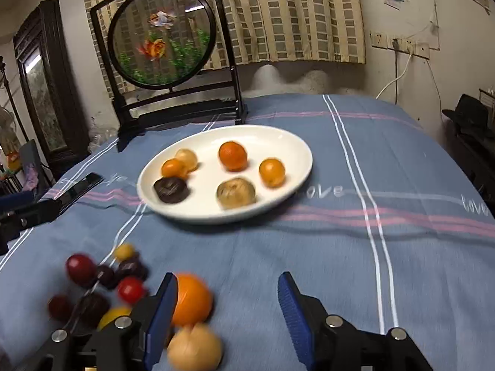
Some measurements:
- Which image half, left or right, should the arm drop a lid in so it shares a side with the part of the black stand @ [131, 126]?
= left
- After spinning the image half a turn, is the black stand @ [131, 126] on the left-hand side?
= no
